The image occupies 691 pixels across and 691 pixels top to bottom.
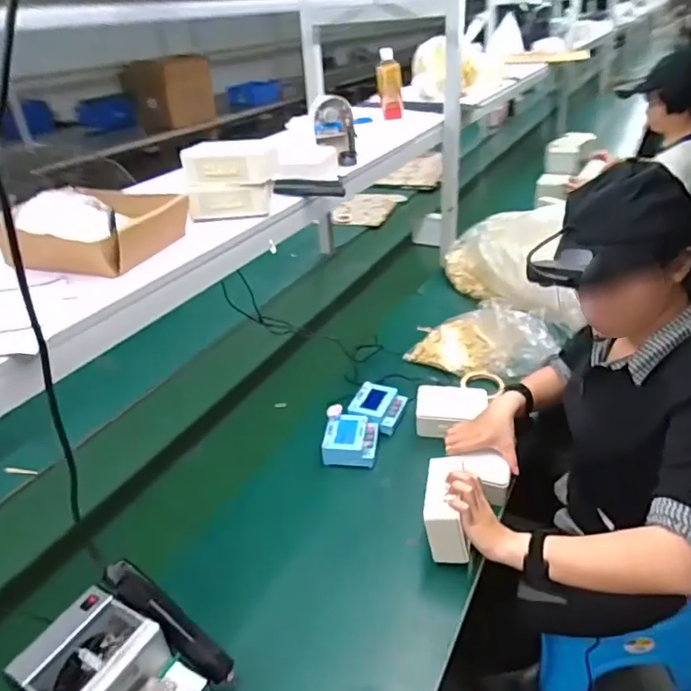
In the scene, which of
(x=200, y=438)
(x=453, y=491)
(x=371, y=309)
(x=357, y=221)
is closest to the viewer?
(x=453, y=491)

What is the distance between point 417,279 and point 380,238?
0.420 m

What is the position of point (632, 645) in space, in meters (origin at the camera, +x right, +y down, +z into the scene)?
(0.540, 0.563, 1.049)

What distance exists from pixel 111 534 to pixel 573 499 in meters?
0.839

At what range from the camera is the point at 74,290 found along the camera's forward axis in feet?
2.360

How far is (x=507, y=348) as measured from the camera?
1341 millimetres

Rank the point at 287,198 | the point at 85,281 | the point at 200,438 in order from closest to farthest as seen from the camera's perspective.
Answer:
the point at 85,281 < the point at 287,198 < the point at 200,438

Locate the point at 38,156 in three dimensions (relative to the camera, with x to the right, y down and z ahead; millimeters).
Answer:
(-884, -544, 1606)

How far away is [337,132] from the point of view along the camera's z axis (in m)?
1.210

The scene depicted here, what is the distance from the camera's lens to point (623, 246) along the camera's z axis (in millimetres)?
735

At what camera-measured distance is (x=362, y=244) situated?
2.038 m

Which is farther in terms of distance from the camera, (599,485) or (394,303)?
(394,303)

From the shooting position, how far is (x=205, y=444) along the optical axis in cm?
117.2

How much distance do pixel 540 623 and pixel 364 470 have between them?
0.454 meters

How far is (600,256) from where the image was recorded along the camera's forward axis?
0.752 m

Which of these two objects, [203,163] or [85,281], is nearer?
[85,281]

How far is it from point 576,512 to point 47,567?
36.88 inches

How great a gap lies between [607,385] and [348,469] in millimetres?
469

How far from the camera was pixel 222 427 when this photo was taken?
4.058 feet

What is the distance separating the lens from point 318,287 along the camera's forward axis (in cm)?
179.5

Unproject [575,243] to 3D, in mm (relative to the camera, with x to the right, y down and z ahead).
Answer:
(328, -146, 796)

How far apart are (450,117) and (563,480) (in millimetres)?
1016

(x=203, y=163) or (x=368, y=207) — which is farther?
(x=368, y=207)
